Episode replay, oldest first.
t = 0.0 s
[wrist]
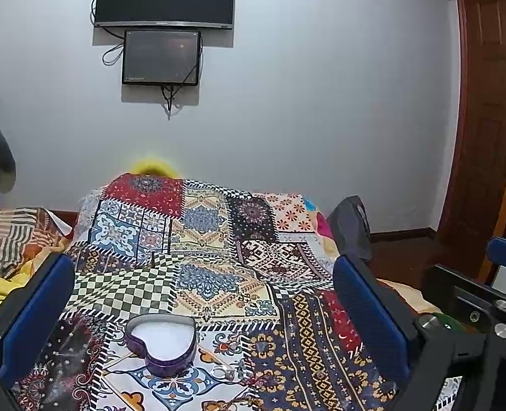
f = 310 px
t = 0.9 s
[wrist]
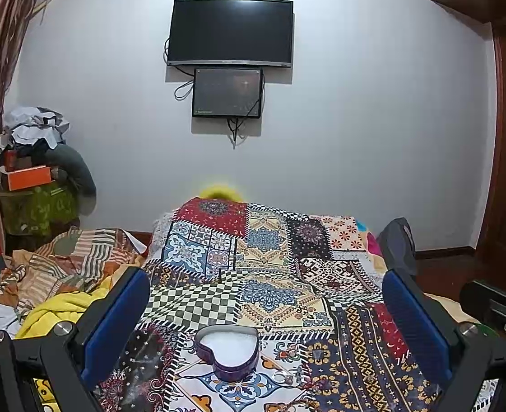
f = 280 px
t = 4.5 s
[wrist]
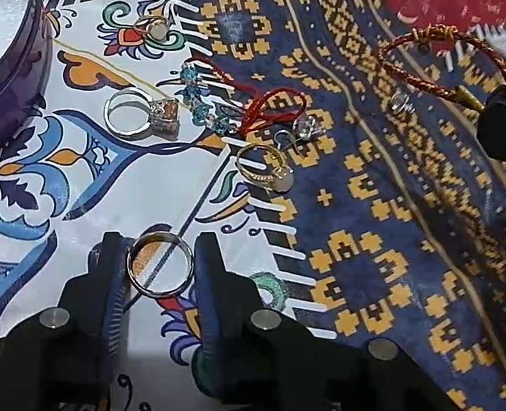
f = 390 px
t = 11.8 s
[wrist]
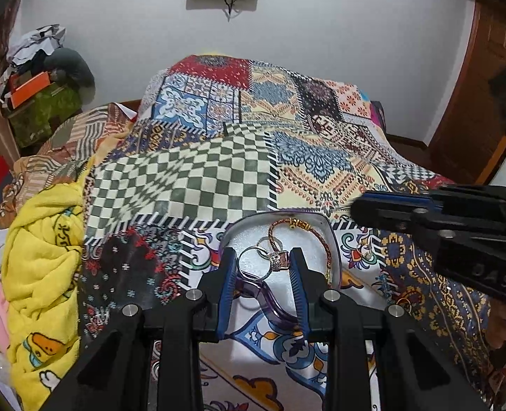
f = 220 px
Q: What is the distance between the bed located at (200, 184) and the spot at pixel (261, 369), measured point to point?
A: Between the bed located at (200, 184) and the spot at pixel (261, 369), the distance is 0.6 ft.
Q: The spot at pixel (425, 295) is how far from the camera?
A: The depth of the spot at pixel (425, 295) is 0.6 ft.
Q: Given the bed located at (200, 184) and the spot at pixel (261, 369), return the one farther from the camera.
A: Checking the bed located at (200, 184) against the spot at pixel (261, 369), the farther from the camera turns out to be the bed located at (200, 184).
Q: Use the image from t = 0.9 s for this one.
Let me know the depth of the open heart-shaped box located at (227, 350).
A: The open heart-shaped box located at (227, 350) appears at a camera distance of 1.3 ft.
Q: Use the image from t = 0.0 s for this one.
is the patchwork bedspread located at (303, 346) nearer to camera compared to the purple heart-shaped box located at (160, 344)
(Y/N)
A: N
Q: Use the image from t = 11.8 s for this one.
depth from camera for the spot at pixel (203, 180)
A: Measured from the camera, the spot at pixel (203, 180) is 0.7 ft away.
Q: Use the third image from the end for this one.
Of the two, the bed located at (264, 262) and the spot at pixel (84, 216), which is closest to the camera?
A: Of the bed located at (264, 262) and the spot at pixel (84, 216), the one in front from the camera's view is the bed located at (264, 262).
